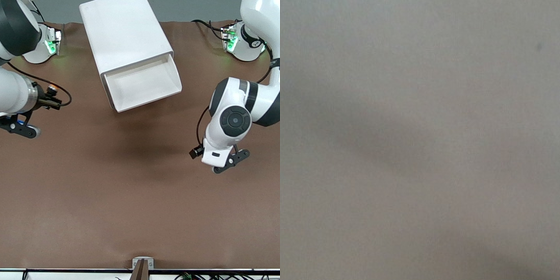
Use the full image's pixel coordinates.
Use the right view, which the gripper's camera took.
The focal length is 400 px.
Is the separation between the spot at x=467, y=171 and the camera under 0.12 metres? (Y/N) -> N
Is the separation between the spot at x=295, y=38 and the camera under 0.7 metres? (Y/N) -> Y
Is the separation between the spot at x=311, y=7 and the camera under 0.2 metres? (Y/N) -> N
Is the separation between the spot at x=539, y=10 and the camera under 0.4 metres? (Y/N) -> Y
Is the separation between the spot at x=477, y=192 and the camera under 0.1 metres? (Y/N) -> N
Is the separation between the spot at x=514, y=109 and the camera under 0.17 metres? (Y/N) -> N
